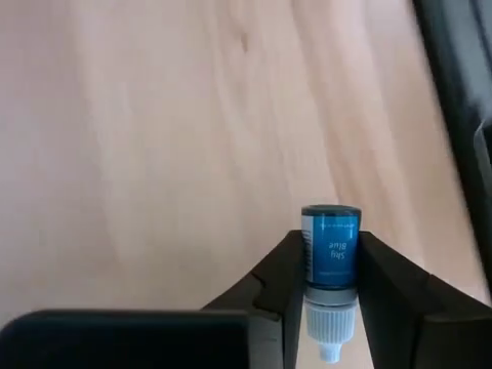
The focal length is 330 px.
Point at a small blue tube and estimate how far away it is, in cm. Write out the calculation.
Pixel: (330, 220)
Edges: (331, 205), (331, 289)
Span in pixels = 289 - 205 = 84 px
Physical span ≈ 2.3 cm
Distance from the camera = focal length · physical span / span in pixels = 330 · 2.3 / 84 = 9.0 cm
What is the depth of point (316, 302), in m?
0.09
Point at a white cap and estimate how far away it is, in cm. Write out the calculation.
Pixel: (330, 305)
Edges: (307, 324), (354, 326)
Span in pixels = √((354 - 307)² + (326 - 324)²) = 47 px
Physical span ≈ 1.3 cm
Distance from the camera = focal length · physical span / span in pixels = 330 · 1.3 / 47 = 9.1 cm
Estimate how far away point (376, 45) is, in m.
0.19
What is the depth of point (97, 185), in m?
0.12
